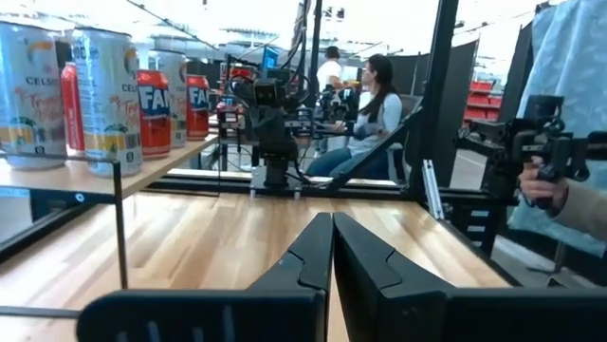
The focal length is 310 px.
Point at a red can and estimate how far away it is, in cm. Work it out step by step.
Position in the image: (153, 82)
Edges: (152, 70), (158, 158)
Apparent size = √((158 − 152)² + (158 − 70)²) = 88 px
Real size ≈ 11.9 cm
Depth = focal length × real size / apparent size = 310 × 11.9 / 88 = 41.9 cm
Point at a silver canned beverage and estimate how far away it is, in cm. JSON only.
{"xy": [104, 52], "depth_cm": 31.0}
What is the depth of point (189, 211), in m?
0.64
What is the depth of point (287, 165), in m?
0.77
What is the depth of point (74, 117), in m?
0.41
